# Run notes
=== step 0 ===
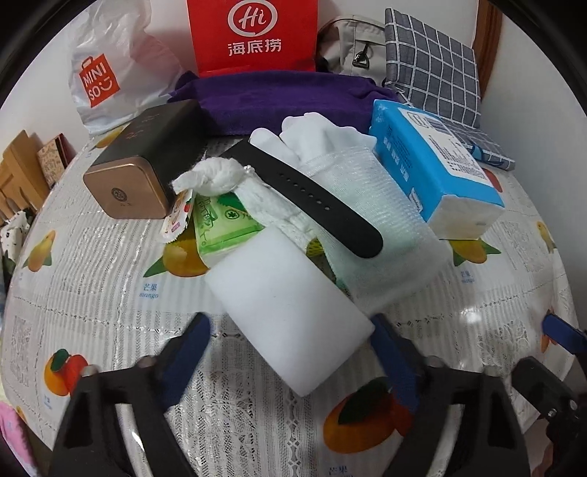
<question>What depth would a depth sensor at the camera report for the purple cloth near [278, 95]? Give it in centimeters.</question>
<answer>30.8</answer>
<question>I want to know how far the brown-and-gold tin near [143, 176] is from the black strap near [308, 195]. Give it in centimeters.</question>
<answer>12.2</answer>
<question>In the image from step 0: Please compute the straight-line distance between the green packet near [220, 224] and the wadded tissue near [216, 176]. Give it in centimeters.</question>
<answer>3.1</answer>
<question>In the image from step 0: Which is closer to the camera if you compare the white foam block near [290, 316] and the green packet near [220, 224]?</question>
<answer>white foam block</answer>
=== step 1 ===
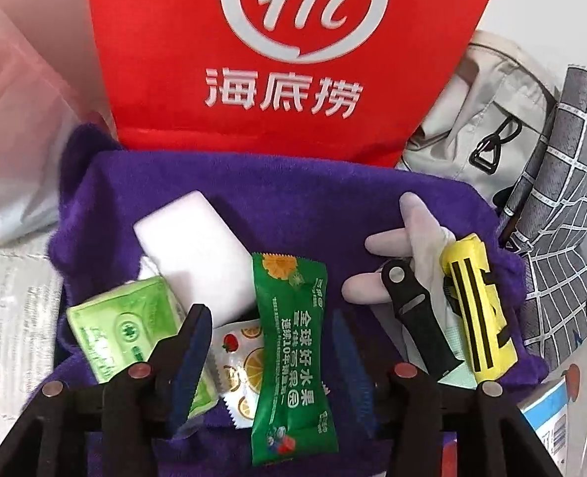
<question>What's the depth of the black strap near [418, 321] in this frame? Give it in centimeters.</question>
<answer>19.0</answer>
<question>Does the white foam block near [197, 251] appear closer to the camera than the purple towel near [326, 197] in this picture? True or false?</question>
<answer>True.</answer>
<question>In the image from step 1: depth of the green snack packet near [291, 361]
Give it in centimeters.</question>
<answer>16.4</answer>
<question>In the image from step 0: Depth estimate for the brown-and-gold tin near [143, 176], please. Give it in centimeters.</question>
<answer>13.5</answer>
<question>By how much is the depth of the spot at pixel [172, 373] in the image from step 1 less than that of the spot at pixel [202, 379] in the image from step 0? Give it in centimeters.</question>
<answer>3.9</answer>
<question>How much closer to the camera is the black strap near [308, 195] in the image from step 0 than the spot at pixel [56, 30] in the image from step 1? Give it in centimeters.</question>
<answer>3.5</answer>
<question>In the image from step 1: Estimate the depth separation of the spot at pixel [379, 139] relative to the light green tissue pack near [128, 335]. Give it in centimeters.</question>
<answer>9.6</answer>
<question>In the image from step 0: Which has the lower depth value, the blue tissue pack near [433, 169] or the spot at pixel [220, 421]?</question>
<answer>spot at pixel [220, 421]</answer>
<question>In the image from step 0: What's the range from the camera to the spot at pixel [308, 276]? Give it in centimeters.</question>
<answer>11.2</answer>
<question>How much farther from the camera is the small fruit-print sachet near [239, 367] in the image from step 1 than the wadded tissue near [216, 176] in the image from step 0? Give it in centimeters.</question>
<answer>2.6</answer>
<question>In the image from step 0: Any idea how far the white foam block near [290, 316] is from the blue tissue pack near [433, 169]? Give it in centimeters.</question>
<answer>14.2</answer>
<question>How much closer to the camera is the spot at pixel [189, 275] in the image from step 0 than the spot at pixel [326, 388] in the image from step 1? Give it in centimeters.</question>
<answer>2.8</answer>
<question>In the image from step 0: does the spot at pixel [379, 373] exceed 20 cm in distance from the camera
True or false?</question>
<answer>False.</answer>
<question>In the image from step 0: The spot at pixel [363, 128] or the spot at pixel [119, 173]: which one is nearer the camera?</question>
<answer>spot at pixel [119, 173]</answer>
